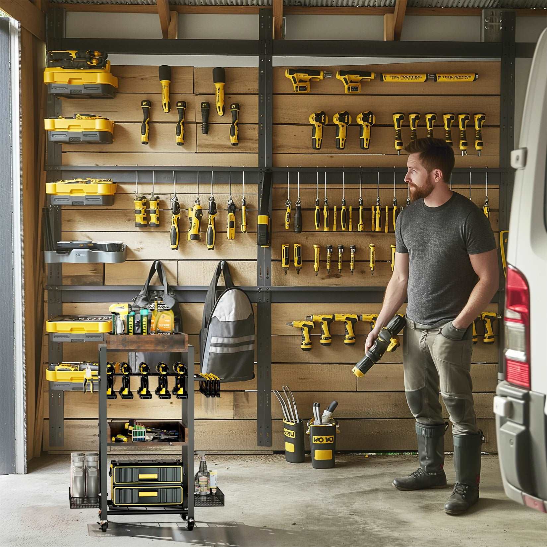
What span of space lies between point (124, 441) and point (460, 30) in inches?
140

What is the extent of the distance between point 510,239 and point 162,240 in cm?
281

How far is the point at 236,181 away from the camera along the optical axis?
4.51 metres

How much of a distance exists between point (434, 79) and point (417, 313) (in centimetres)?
177

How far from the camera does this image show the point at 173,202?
4.44 metres

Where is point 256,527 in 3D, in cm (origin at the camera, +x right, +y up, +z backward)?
(-9, -129, -325)

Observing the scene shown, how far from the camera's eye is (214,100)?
4488 millimetres

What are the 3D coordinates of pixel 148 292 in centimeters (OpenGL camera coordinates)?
(-87, -13, -446)

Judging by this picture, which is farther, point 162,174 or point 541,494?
point 162,174

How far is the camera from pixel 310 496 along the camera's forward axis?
370cm

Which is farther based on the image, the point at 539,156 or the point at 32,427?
the point at 32,427

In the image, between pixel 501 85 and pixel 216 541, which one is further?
pixel 501 85

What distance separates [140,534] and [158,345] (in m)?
0.92

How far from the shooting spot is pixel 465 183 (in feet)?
14.8

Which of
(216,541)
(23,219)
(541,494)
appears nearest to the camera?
(541,494)

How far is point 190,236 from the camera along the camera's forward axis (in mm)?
4410

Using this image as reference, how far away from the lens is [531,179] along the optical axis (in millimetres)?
2137

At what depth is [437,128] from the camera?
14.8 feet

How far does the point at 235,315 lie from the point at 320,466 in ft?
3.73

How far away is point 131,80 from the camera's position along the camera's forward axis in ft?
14.6

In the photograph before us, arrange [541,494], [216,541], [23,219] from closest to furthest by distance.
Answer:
[541,494], [216,541], [23,219]

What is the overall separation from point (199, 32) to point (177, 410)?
267 cm

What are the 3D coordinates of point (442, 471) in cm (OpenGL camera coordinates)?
(101, -118, -384)
